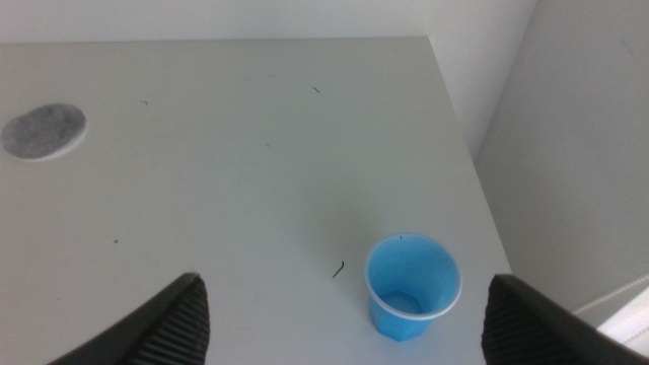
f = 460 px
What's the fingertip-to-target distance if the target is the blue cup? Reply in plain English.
Distance is 11.0 inches.
